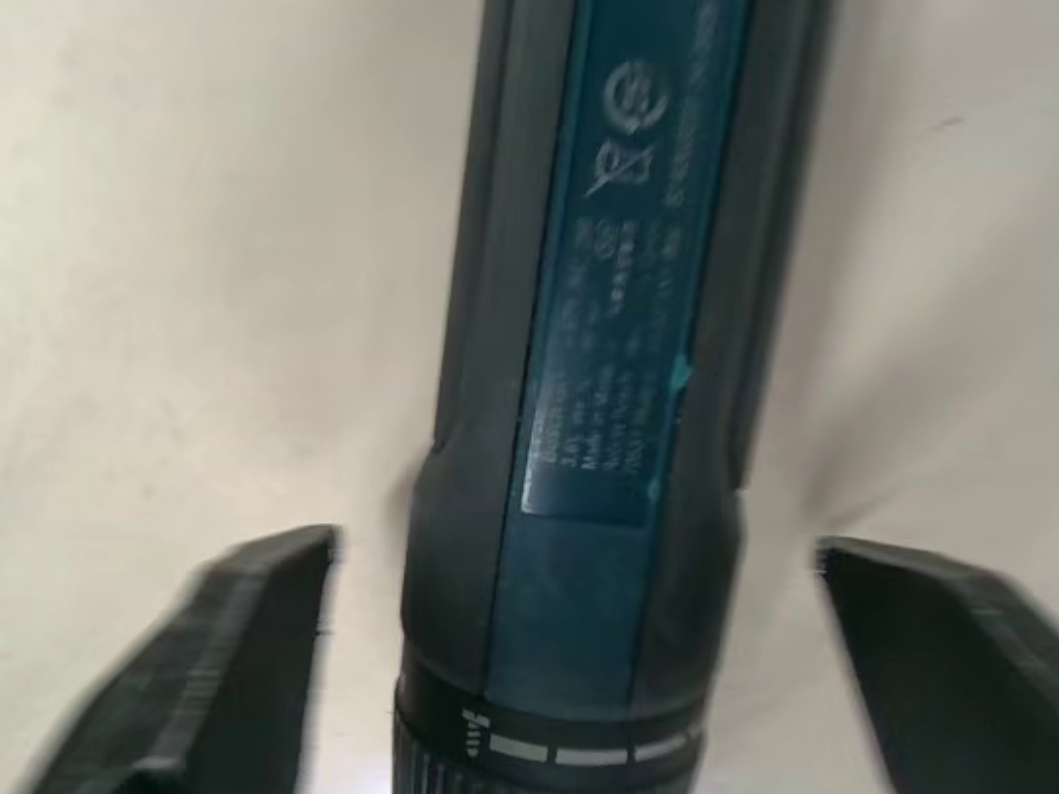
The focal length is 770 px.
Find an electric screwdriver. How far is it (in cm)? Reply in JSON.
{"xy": [638, 126], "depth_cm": 6.6}
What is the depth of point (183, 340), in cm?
10.0
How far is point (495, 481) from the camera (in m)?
0.077
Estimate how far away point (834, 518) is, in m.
0.103
